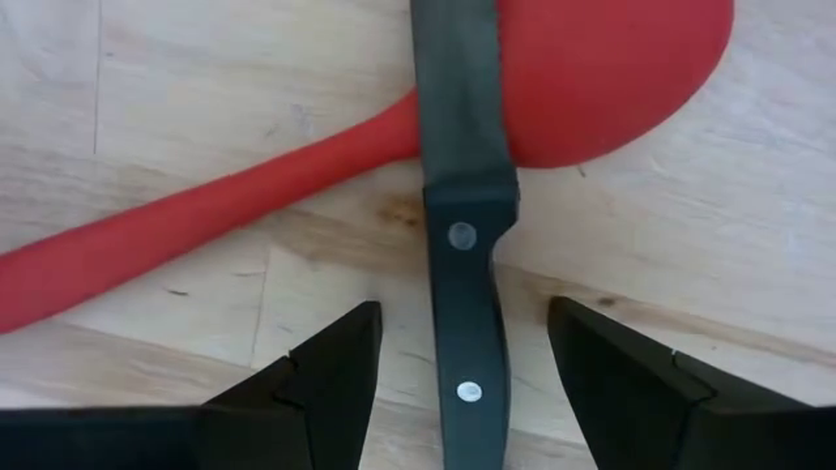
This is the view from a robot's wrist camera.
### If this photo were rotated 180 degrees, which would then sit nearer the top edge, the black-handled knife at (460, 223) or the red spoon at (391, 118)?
The black-handled knife.

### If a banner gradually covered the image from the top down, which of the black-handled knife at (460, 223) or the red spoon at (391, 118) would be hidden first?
The red spoon.

